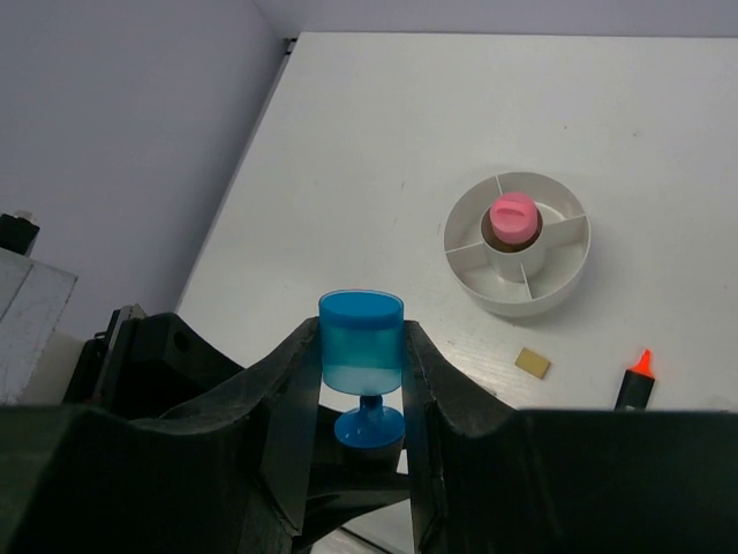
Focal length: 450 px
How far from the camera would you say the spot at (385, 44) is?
Around 0.739 meters.

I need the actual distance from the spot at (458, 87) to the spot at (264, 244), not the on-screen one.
Approximately 0.373 meters.

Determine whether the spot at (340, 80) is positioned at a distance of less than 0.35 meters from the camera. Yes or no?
no

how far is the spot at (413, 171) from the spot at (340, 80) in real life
About 0.232 meters apart.

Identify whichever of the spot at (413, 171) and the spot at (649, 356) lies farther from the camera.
It's the spot at (413, 171).

